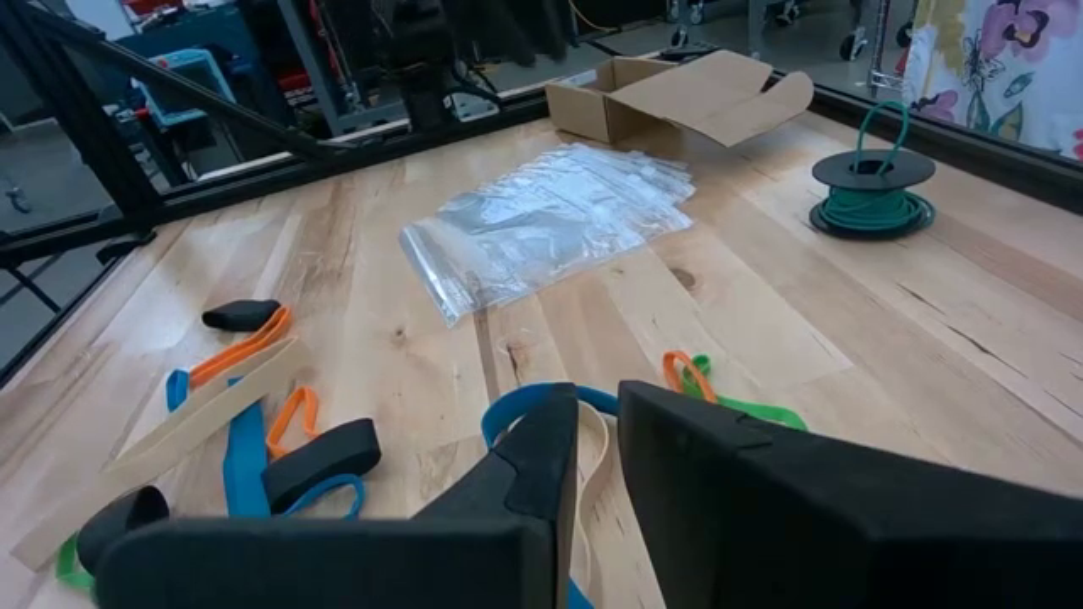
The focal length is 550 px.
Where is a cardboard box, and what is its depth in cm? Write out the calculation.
Pixel: (701, 95)
Edges: (549, 98), (811, 98)
Span in the image = 811 - 549 = 262 px
Actual span ≈ 25.8 cm
Distance = focal length * actual span / span in the image = 550 * 25.8 / 262 = 54.2 cm
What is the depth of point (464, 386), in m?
0.305
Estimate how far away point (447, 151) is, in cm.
65.6
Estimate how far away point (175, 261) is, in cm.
55.2
